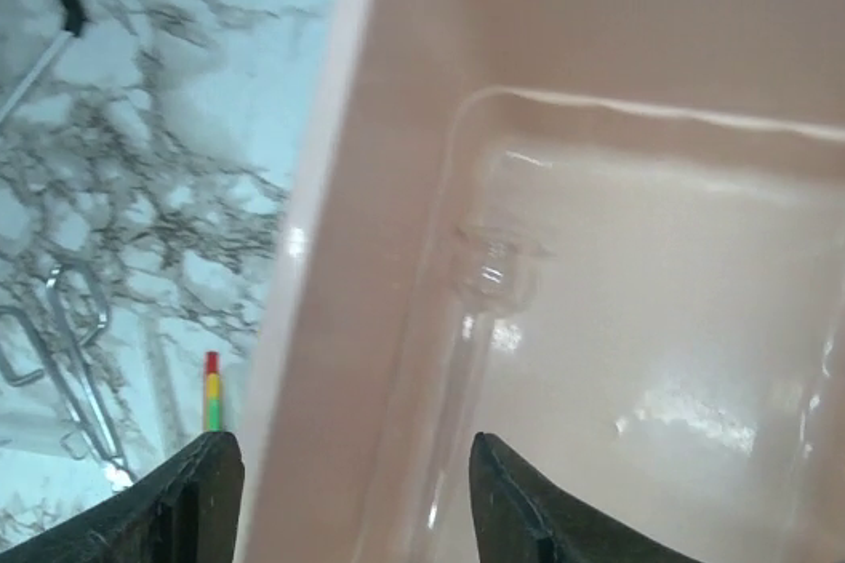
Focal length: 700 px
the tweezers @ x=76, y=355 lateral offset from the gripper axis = 0.159 m left.
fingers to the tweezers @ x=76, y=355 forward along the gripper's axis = 0.164 m.
